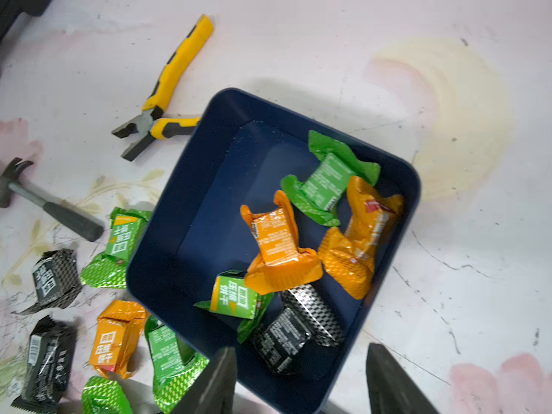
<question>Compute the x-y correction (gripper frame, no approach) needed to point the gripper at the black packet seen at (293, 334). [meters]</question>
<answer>0.005m to the left, then 0.089m down</answer>
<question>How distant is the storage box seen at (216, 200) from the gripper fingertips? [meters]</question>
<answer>0.200m</answer>
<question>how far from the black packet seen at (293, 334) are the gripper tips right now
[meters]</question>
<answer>0.123m</answer>
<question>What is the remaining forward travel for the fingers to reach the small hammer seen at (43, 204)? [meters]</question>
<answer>0.206m</answer>
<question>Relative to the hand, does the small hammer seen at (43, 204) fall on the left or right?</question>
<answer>left</answer>
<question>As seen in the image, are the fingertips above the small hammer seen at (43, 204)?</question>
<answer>no</answer>
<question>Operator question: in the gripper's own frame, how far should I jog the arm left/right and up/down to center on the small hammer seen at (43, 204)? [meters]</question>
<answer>0.305m to the left, then 0.030m down</answer>
